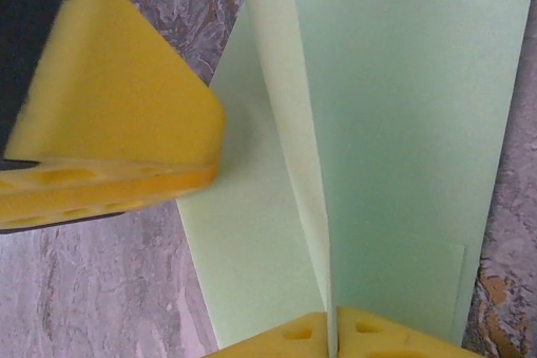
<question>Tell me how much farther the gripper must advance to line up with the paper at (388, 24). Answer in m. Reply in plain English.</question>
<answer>Looking down the gripper's axis, the fingertips are behind the paper at (388, 24) by 0.050 metres.</answer>
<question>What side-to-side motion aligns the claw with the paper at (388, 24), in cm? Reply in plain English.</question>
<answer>The side offset from the fingertips to the paper at (388, 24) works out to 1.5 centimetres right.</answer>
